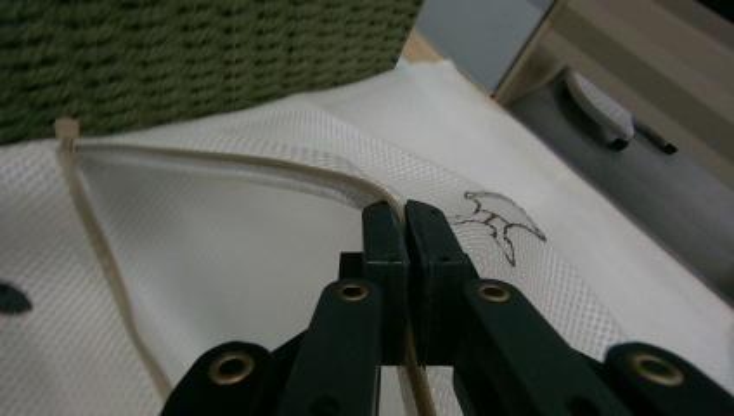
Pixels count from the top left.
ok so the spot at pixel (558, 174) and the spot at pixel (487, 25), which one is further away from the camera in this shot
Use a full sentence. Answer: Looking at the spot at pixel (558, 174) and the spot at pixel (487, 25), the one further back is the spot at pixel (487, 25).
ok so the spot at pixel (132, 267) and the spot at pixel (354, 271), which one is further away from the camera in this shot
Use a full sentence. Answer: Looking at the spot at pixel (132, 267) and the spot at pixel (354, 271), the one further back is the spot at pixel (132, 267).
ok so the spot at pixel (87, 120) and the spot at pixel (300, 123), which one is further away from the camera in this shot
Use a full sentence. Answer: Looking at the spot at pixel (87, 120) and the spot at pixel (300, 123), the one further back is the spot at pixel (300, 123).
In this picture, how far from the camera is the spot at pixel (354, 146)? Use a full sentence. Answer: The image puts the spot at pixel (354, 146) at a depth of 29.5 cm.
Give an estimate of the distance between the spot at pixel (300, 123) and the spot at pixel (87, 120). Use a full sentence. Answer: The real-world distance between the spot at pixel (300, 123) and the spot at pixel (87, 120) is approximately 13.6 cm.
